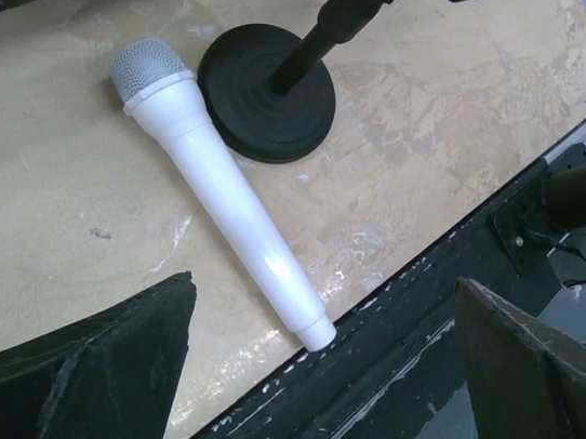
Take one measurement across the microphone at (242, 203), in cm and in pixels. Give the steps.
Real size ≈ 22.6 cm
Opposite edges: (125, 47), (334, 325)
Apparent size = √((334 − 125)² + (325 − 47)²) = 348 px
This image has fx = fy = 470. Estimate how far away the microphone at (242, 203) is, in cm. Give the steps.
Distance from the camera = focal length × real size ÷ apparent size = 470 × 22.6 ÷ 348 = 30.5 cm
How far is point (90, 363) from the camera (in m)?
0.085
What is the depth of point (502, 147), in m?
0.496
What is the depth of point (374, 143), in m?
0.410
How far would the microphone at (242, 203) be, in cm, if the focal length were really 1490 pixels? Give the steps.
Distance from the camera = focal length × real size ÷ apparent size = 1490 × 22.6 ÷ 348 = 96.8 cm
